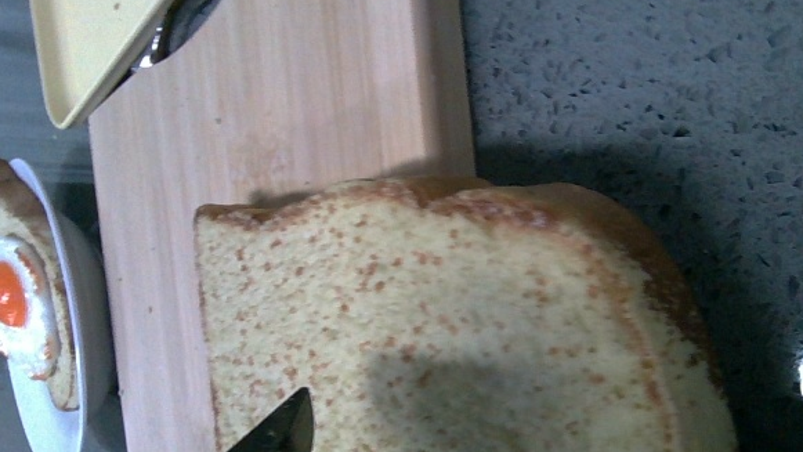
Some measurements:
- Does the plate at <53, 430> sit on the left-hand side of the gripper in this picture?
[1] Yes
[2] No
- 1
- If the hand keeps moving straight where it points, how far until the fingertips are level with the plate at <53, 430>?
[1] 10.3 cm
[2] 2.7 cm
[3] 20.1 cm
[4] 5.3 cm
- 3
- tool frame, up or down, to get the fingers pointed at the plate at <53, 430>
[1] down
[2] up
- 1
